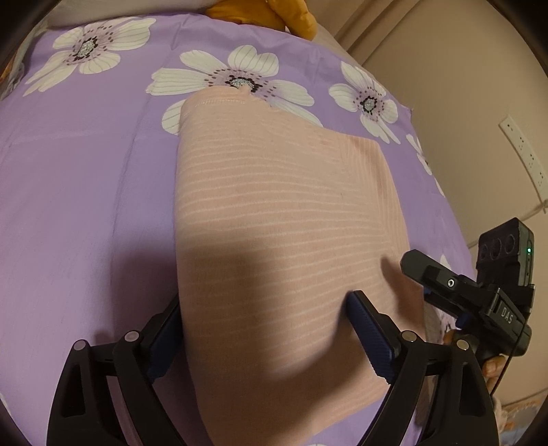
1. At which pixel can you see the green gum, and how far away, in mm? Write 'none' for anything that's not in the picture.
none
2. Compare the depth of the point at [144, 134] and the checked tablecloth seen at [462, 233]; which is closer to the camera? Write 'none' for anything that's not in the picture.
none
